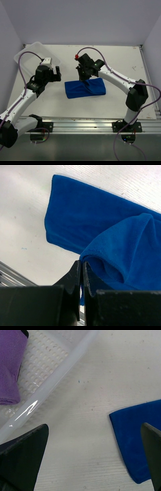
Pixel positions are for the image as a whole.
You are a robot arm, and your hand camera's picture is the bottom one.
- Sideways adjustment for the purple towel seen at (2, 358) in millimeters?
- left by 150 millimeters
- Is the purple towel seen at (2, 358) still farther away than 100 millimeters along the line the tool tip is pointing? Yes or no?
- yes
